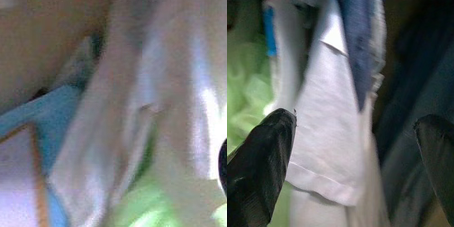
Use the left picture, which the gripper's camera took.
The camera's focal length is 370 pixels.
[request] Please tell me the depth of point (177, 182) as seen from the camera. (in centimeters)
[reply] 29.7 centimeters
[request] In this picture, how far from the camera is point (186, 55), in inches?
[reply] 9.6 inches
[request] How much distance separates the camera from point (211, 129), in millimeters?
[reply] 255 millimeters
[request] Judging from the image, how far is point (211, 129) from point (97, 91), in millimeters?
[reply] 236 millimeters
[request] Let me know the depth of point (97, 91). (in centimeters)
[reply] 47.1 centimeters
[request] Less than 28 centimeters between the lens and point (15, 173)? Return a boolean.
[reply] false
